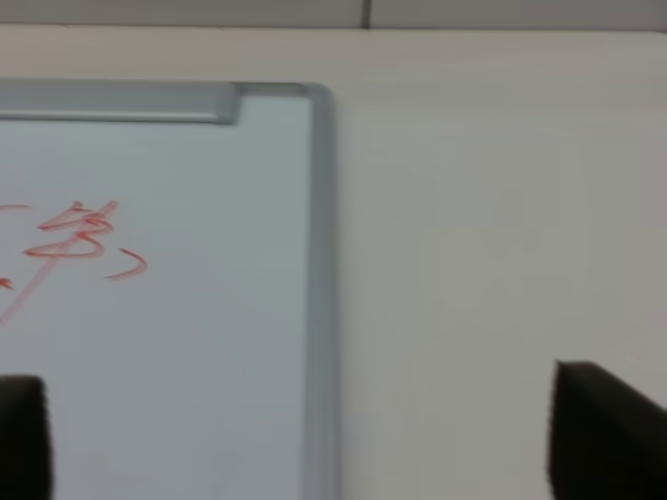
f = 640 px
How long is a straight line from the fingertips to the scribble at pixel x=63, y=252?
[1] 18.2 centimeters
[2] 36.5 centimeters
2

